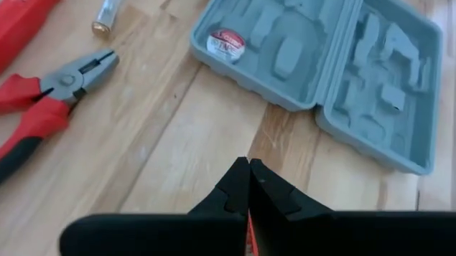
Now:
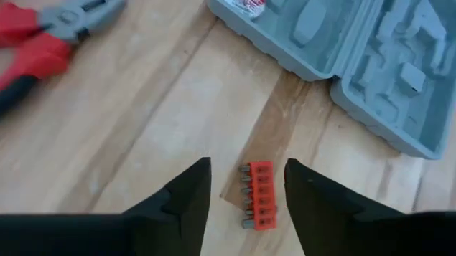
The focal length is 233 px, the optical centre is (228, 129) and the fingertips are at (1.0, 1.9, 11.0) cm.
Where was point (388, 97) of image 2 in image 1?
[373, 117]
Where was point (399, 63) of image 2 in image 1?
[379, 84]
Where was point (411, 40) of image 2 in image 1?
[387, 62]
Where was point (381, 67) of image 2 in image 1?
[362, 89]
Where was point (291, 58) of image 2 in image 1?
[274, 93]
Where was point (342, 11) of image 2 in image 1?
[319, 44]
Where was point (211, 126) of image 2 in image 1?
[204, 163]
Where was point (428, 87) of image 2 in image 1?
[410, 103]
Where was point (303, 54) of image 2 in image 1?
[285, 87]
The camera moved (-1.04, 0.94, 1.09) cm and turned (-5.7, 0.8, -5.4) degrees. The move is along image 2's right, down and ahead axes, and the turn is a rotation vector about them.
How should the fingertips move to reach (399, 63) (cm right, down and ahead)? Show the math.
Match in image 1: (379, 84)
Lens distortion: small
With the camera's turn undone = (379, 84) rotated by (5.7, -0.8, 5.4) degrees = (382, 75)
Disparity in x = 382 - 399 = -17 px
Pixels from centre = 382 - 228 = 154 px
Depth = (focal length · move right - pixels from centre · move ahead) / disparity = (233 · (-1.04) - 154 · 1.09) / (-17) = (-242.32 - 167.86) / (-17) = -410.18 / (-17) = 24.1 cm
Right of the camera ≈ 17.9 cm
Down from the camera ≈ -7.0 cm
From the fingertips = (right, down, depth) - fingertips = (17.9, -7.0, 24.1) - (1.0, 1.9, 11.0) = (16.9, -8.9, 13.1) cm
Would the fingertips close on that exact spot? no
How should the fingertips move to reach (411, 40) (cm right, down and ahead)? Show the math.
Match in image 1: (387, 62)
Lens distortion: small
With the camera's turn undone = (387, 62) rotated by (5.7, -0.8, 5.4) degrees = (394, 53)
Disparity in x = 394 - 411 = -17 px
Pixels from centre = 394 - 228 = 166 px
Depth = (focal length · move right - pixels from centre · move ahead) / disparity = (233 · (-1.04) - 166 · 1.09) / (-17) = (-242.32 - 180.94) / (-17) = -423.26 / (-17) = 24.9 cm
Right of the camera ≈ 19.7 cm
Down from the camera ≈ -9.7 cm
From the fingertips = (right, down, depth) - fingertips = (19.7, -9.7, 24.9) - (1.0, 1.9, 11.0) = (18.7, -11.6, 13.9) cm
Would the fingertips close on that exact spot? no
